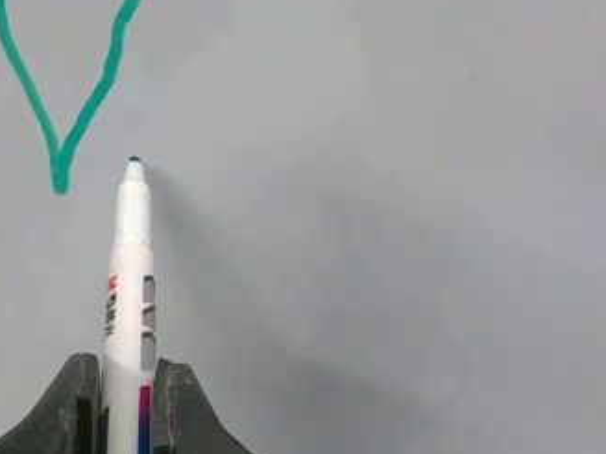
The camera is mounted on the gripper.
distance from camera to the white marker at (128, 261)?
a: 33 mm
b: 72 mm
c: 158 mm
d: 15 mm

c

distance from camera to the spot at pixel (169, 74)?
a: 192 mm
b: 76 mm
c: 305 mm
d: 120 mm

a

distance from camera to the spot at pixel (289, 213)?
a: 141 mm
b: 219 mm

b

